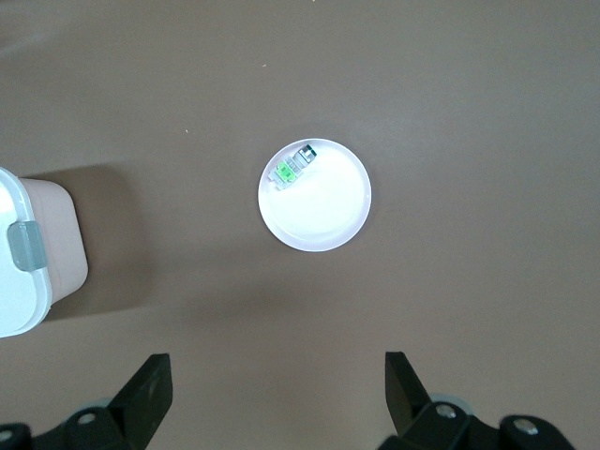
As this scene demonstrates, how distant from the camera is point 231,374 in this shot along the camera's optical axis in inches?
25.68

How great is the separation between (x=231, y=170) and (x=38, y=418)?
0.60 metres

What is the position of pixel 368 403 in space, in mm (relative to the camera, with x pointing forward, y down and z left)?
(647, 318, -119)

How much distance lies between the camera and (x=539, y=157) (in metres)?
0.59

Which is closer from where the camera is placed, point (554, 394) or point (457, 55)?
point (457, 55)

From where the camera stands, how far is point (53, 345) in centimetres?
66.1

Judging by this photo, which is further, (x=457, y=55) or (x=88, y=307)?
(x=88, y=307)

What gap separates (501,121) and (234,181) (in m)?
0.45

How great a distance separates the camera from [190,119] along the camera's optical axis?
604mm

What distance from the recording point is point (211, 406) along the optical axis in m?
0.66

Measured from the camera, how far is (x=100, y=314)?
2.133 feet

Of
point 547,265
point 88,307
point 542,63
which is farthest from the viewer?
point 88,307

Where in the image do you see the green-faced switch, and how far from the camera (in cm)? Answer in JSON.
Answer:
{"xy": [286, 169], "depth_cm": 57.6}

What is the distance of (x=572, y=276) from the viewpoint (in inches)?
23.84

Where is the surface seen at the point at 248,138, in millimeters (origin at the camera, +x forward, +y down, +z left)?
(603, -147, 89)

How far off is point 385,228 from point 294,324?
0.23 meters

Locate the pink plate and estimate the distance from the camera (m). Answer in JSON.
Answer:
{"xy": [323, 211], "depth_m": 0.609}

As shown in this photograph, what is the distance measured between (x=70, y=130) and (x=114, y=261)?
0.771 feet

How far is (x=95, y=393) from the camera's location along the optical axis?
668 mm
